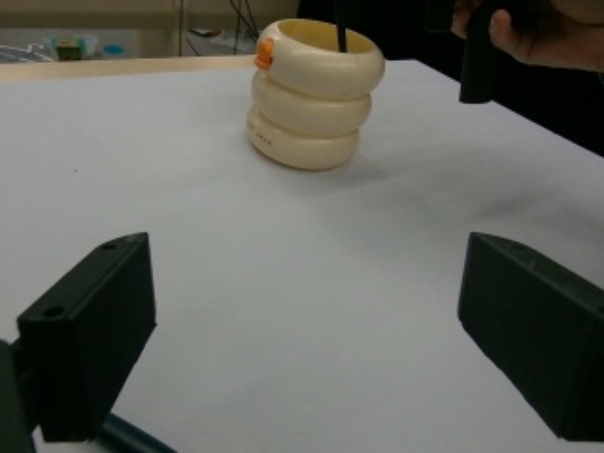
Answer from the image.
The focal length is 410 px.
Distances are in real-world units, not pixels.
The distance separating the point at x=416, y=272 and the point at x=397, y=342 is roughly 6.5 cm.
The distance between the lens and the point at x=272, y=193 is 32.0 cm.
The distance from the camera to the point at x=576, y=348 is 7.2 cm.
Going straight from the point at x=214, y=431 to the point at x=259, y=76 covers 25.5 cm.
The camera is separated from the point at x=259, y=76 by 32.3 cm.
As for the point at x=397, y=342 and the point at x=51, y=331, the farther away is the point at x=397, y=342.
